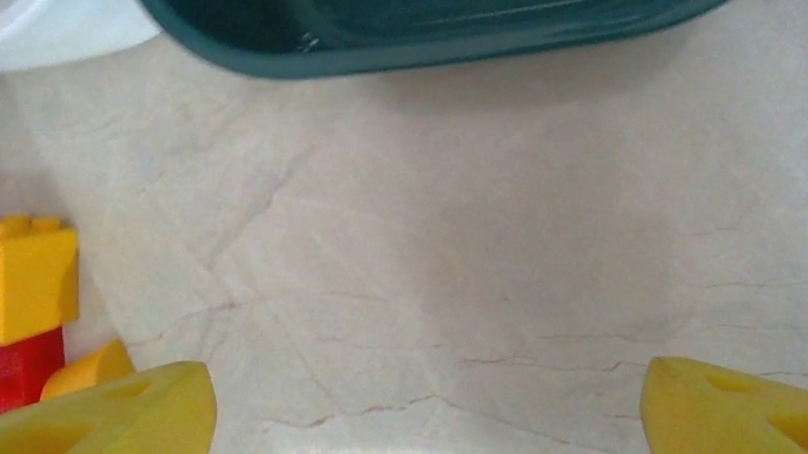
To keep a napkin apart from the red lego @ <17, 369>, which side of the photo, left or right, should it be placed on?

right

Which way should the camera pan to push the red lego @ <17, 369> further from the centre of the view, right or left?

right

